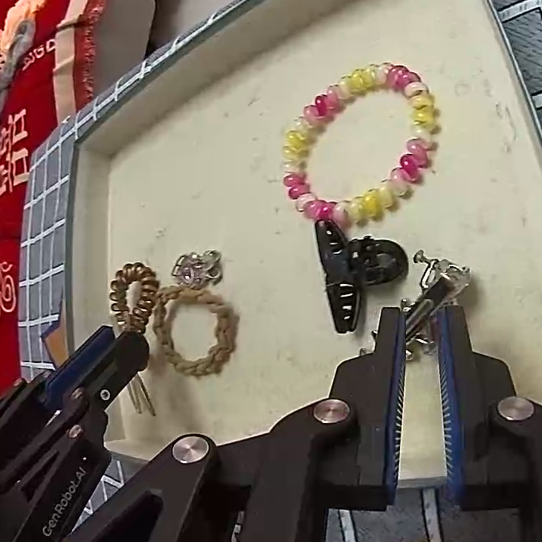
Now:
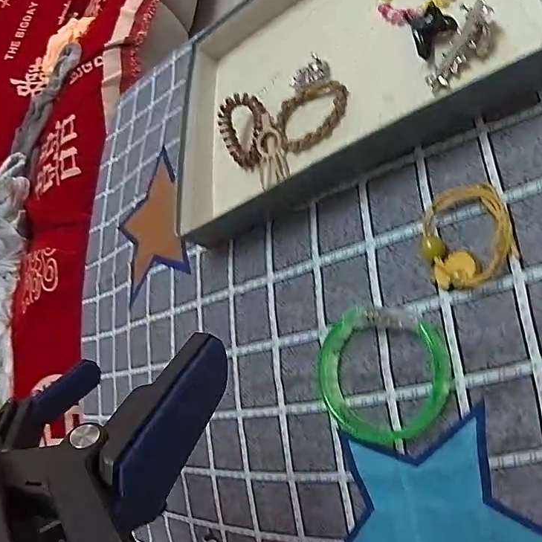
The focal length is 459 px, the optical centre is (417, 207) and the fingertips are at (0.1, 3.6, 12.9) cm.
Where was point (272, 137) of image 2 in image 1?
[162, 334]
